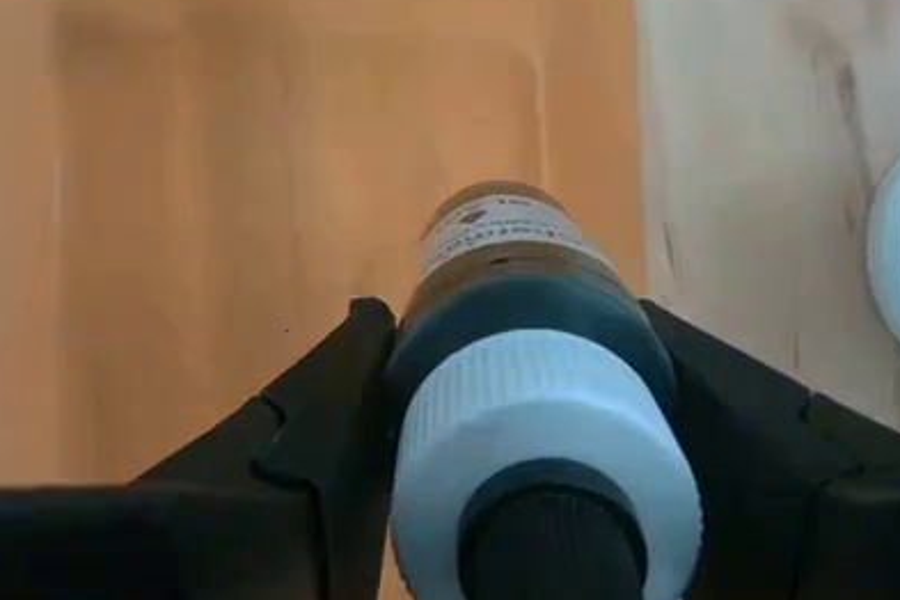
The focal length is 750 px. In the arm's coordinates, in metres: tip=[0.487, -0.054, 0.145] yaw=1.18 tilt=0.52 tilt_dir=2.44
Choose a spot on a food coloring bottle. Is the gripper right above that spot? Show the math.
Food coloring bottle: at (509, 278)
Going straight down, the gripper lands at: (509, 326)
Offset right in the image ≈ -0.007 m
Offset up in the image ≈ 0.007 m
Image right, in the arm's axes = (cos(yaw), sin(yaw)) = (cos(1.18), sin(1.18)) = (0.381, 0.925)
Image up, in the arm's axes = (-sin(yaw), cos(yaw)) = (-0.925, 0.381)
Move = offset right × image right + offset up × image up = -0.007 × (0.381, 0.925) + 0.007 × (-0.925, 0.381) = (-0.009, -0.004) m
New position = tip + move = (0.487, -0.054) + (-0.009, -0.004) = (0.478, -0.058) m
Length of the move = √((-0.009)² + (-0.004)²) = 0.010 m
Lined up (within 0.02 m)? 0.010 < 0.02, so yes
